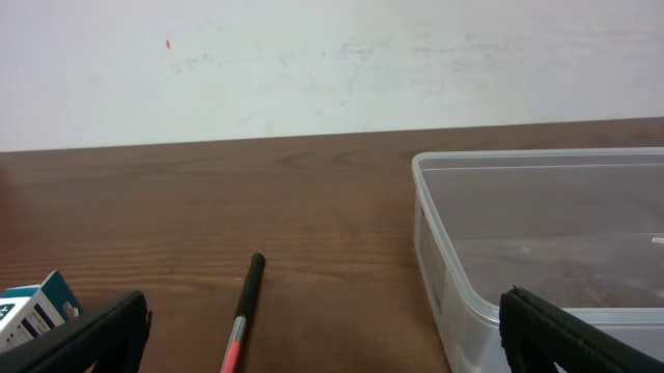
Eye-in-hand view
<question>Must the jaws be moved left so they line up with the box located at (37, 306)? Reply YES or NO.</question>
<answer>YES</answer>
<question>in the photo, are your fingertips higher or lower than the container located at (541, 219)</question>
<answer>In the photo, the fingertips appear lower than the container located at (541, 219).</answer>
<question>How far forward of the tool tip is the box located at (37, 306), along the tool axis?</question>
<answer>The axial distance from the jaws to the box located at (37, 306) is 8.9 centimetres.</answer>
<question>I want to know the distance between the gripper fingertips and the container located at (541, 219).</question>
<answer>Measured at the fingertips, my distance to the container located at (541, 219) is 33.3 centimetres.</answer>
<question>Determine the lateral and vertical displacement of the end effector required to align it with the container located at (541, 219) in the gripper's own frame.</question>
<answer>In the end effector's frame, pointing the fingers straight at the container located at (541, 219) calls for a shift of 21.6 centimetres right and 11.1 centimetres down.</answer>
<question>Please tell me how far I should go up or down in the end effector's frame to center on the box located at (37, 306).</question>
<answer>In the gripper frame, the vertical correction needed to align with the box located at (37, 306) is 9.3 centimetres down.</answer>
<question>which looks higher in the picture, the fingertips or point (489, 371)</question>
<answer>The fingertips are higher in the picture.</answer>
